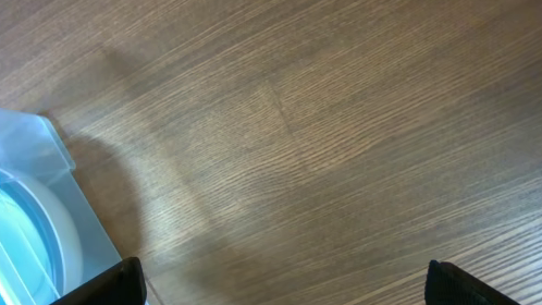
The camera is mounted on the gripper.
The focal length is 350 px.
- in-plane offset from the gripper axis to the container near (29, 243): left 21.6 centimeters; down 12.0 centimeters
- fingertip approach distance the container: 15.3 centimeters
